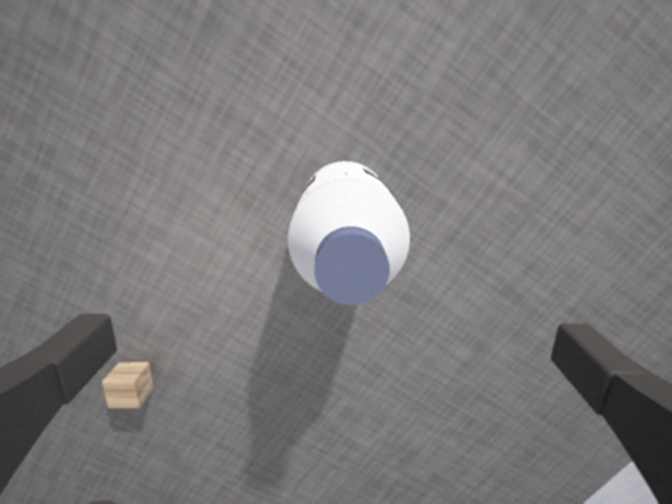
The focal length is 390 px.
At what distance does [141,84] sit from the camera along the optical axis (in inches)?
9.69

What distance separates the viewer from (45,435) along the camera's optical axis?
0.336 metres

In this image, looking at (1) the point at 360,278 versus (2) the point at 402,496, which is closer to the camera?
(1) the point at 360,278

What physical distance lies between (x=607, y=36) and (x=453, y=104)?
0.321 feet

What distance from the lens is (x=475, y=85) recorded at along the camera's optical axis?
24.7 centimetres

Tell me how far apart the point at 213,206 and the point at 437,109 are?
6.43 inches

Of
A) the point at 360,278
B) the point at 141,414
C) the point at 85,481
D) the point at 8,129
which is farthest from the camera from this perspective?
the point at 85,481

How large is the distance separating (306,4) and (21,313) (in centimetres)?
30.1

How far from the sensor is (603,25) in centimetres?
23.6

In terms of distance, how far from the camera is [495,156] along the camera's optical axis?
0.857ft

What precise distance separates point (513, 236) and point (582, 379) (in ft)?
0.699

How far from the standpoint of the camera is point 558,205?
0.272m

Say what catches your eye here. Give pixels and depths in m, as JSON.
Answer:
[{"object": "block", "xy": [127, 385], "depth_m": 0.291}, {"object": "bottle", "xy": [349, 246], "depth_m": 0.151}]

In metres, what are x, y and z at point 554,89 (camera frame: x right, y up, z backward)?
(0.138, 0.103, -0.248)

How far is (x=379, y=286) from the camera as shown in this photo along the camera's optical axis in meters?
0.157

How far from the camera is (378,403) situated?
32.6cm

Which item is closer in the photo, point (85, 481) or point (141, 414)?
point (141, 414)

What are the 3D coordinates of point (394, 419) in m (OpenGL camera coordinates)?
(0.049, -0.142, -0.331)
